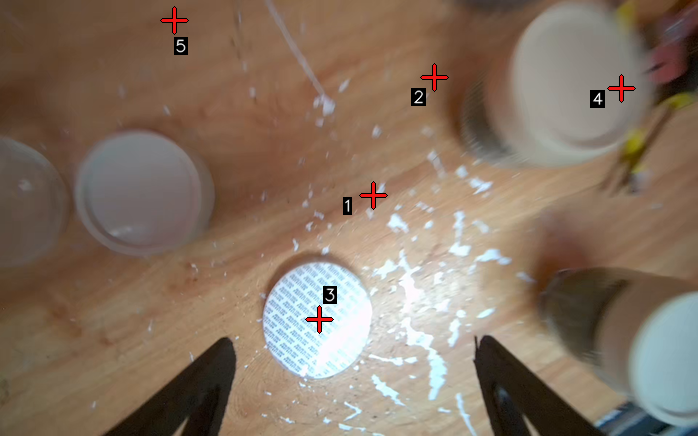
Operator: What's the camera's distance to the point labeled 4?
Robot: 14 cm
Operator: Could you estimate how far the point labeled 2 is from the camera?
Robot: 21 cm
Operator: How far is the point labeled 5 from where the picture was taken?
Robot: 18 cm
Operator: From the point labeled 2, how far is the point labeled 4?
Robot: 12 cm
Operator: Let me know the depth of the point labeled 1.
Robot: 20 cm
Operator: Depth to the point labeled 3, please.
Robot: 19 cm
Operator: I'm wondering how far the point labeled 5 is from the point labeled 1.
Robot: 20 cm
